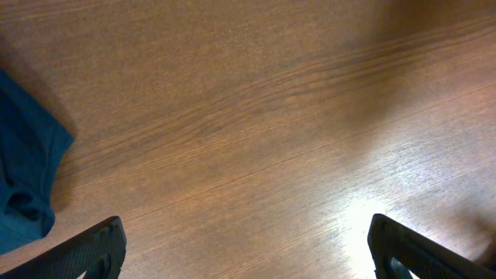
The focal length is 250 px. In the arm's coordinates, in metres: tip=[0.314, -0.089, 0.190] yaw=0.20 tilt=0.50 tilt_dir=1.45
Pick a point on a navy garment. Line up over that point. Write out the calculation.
Navy garment: pixel (35, 139)
Spot straight below the gripper: (219, 170)
Offset right in the image ≈ -0.179 m
Offset up in the image ≈ 0.035 m
Image right, in the arm's axes = (cos(yaw), sin(yaw)) = (cos(0.20), sin(0.20)) = (0.980, 0.199)
Image up, in the arm's axes = (-sin(yaw), cos(yaw)) = (-0.199, 0.980)
Move = offset right × image right + offset up × image up = -0.179 × (0.980, 0.199) + 0.035 × (-0.199, 0.980) = (-0.182, -0.001) m
Goal = tip + move = (0.314, -0.089) + (-0.182, -0.001) = (0.132, -0.090) m
Distance to move = √((-0.182)² + (-0.001)²) = 0.182 m
Already lined up (within 0.02 m)? 0.182 ≥ 0.02, so no
